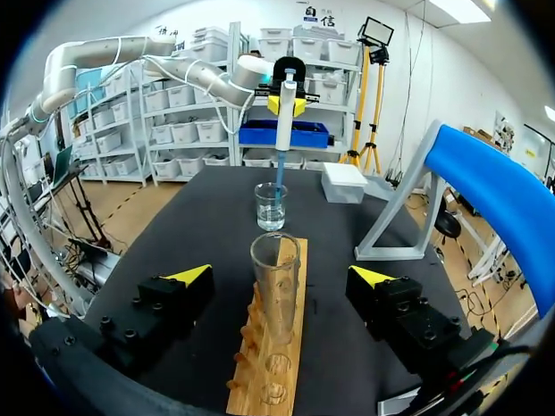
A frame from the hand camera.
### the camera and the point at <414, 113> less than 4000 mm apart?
Yes.

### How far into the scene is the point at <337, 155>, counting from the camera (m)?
2.100

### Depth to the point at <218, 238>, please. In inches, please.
14.5

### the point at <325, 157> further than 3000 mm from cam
No.

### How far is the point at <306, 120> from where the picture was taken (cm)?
205.8

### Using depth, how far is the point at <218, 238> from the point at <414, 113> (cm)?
270.9

